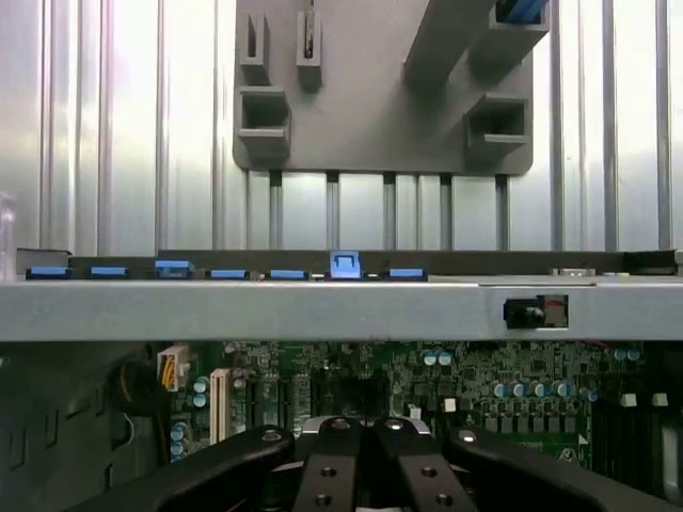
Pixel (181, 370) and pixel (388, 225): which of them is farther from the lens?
Pixel (388, 225).

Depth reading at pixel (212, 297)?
121 millimetres.

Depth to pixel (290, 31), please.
288 millimetres.

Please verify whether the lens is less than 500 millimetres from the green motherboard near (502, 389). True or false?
True.

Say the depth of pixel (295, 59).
288 millimetres.

